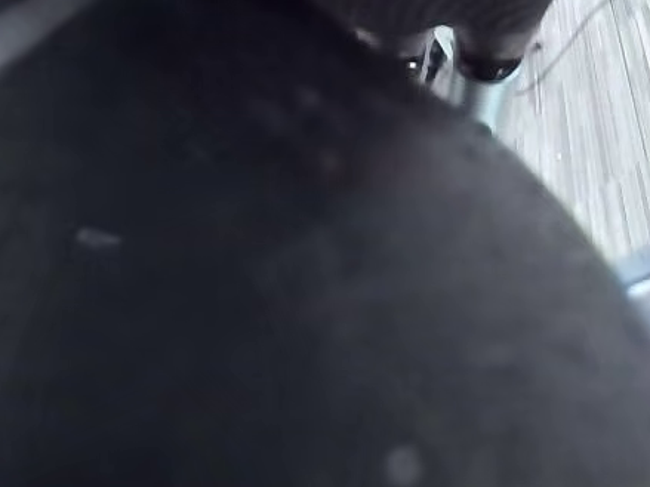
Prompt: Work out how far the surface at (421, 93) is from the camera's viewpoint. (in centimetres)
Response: 6.8 centimetres from the camera.

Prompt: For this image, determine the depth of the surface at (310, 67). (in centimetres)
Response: Maybe 6.2 centimetres.

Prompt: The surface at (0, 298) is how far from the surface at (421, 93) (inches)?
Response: ~2.2 inches

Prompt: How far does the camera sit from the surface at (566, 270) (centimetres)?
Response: The camera is 6.2 centimetres from the surface at (566, 270).

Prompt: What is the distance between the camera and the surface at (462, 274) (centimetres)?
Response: I'd say 5.7 centimetres.

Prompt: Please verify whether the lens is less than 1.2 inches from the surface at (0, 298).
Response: Nope

